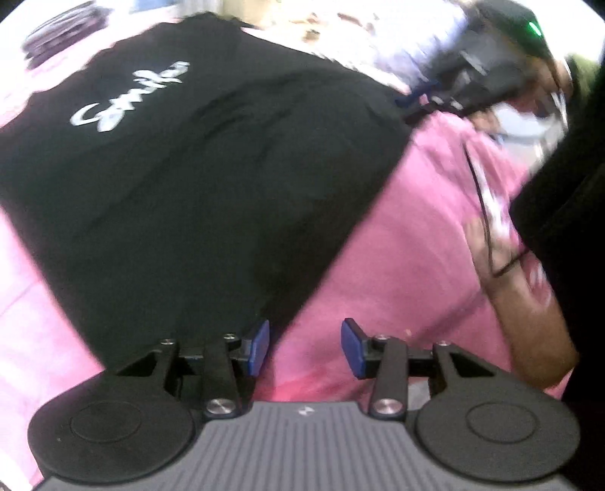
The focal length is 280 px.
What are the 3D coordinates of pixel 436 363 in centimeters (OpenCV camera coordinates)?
(4.3, 3.5, 8.2)

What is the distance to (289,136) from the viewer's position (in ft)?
0.813

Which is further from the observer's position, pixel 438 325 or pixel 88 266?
pixel 438 325

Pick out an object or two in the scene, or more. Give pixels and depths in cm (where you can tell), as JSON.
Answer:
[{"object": "shirt", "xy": [271, 119], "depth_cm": 25.3}, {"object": "black T-shirt", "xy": [188, 188], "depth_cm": 19.7}, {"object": "pink sheet", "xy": [397, 246]}]

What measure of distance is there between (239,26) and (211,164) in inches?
14.20

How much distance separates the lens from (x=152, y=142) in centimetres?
20.4

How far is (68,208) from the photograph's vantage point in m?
0.159

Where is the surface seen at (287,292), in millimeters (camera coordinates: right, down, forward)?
(-13, 24, 191)

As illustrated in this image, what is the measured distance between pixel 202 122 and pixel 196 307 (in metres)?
0.171

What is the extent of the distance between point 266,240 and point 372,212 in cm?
9.5

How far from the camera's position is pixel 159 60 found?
26.3 cm

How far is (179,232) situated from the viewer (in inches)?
7.14

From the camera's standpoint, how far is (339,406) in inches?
2.44

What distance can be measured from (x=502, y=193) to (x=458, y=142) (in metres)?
0.088

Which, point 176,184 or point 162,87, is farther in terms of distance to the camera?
point 162,87

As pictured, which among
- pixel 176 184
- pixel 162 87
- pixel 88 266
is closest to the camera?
pixel 88 266

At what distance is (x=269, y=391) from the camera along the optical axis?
16.4 cm

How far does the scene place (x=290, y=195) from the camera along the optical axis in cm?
21.9
